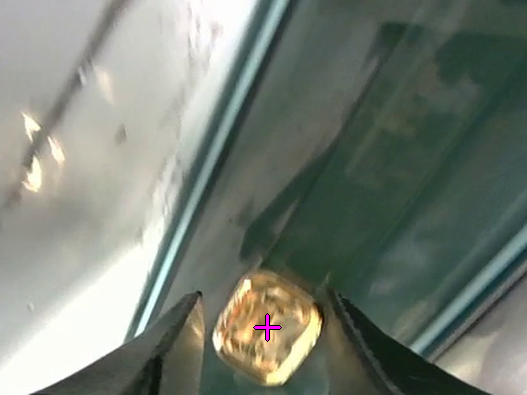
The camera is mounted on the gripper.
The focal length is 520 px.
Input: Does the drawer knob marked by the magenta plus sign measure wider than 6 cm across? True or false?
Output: false
